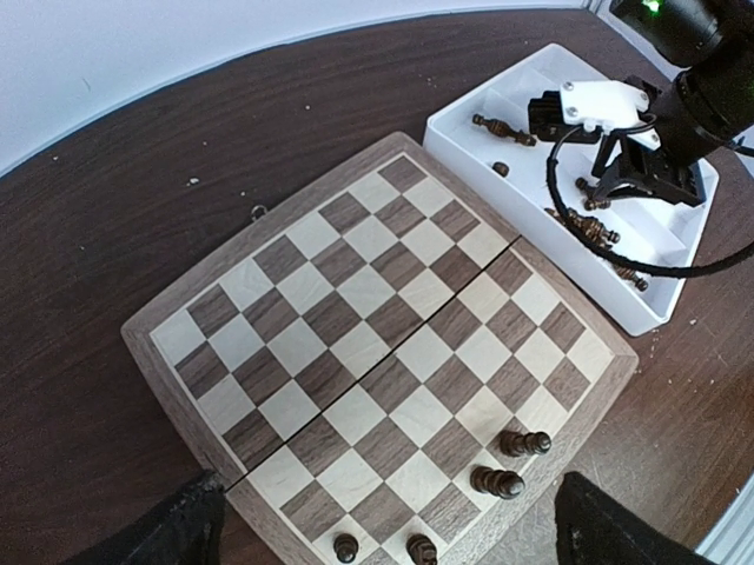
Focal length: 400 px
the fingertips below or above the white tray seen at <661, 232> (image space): below
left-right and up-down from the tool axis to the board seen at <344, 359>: left: 3.1 centimeters, then down: 5.8 centimeters
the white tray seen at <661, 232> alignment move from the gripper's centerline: right: 26.1 centimeters, then up: 0.9 centimeters
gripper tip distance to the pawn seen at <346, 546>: 13.9 centimeters
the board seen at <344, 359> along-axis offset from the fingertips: 15.2 centimeters
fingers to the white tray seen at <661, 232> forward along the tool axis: 25.5 centimeters
